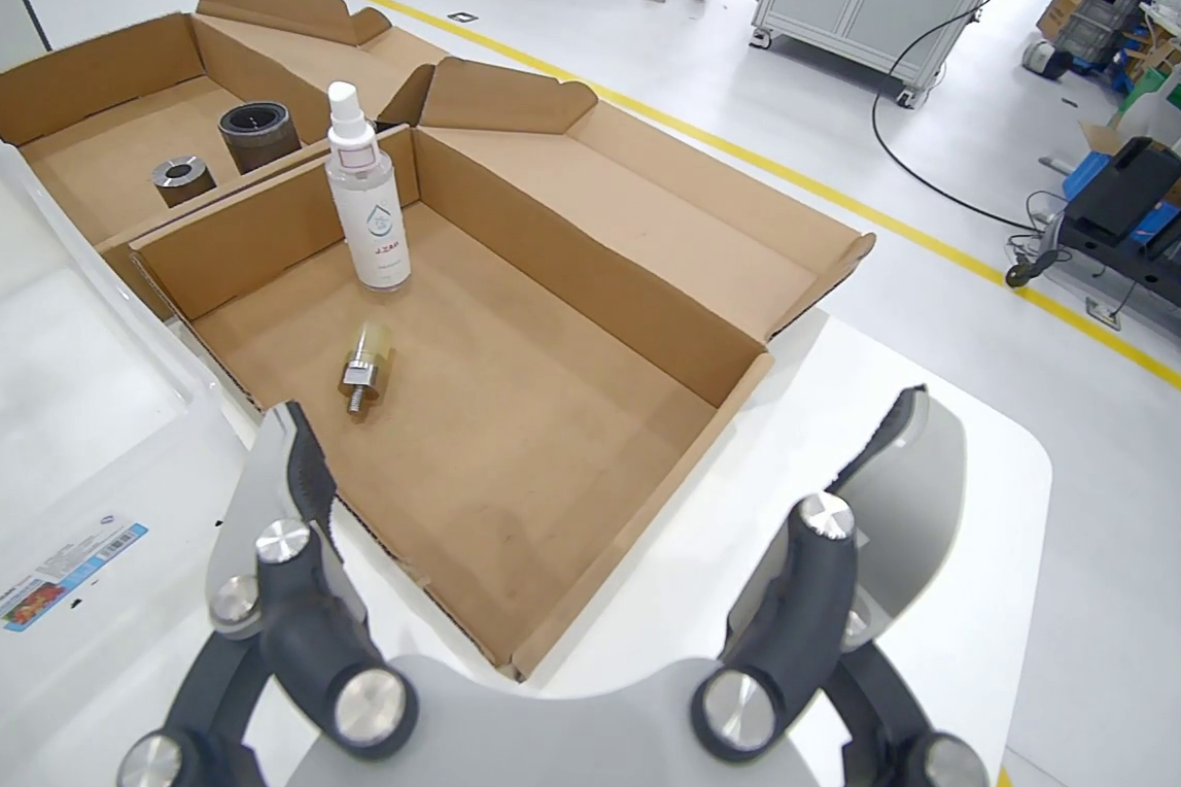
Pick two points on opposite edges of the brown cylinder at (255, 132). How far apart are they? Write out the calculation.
True size: about 5.0 cm
Endpoints: (227, 146), (289, 117)
Size in the image = sqrt((289 - 227)^2 + (146 - 117)^2) = 68 px
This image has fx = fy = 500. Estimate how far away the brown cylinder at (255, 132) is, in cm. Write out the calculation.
Distance from the camera = focal length * true size / size in the image = 500 * 5.0 / 68 = 36.8 cm
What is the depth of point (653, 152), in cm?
52.6
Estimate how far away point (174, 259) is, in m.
0.306
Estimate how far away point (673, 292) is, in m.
0.318
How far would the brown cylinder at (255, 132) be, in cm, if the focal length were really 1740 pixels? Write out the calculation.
Distance from the camera = focal length * true size / size in the image = 1740 * 5.0 / 68 = 127.9 cm
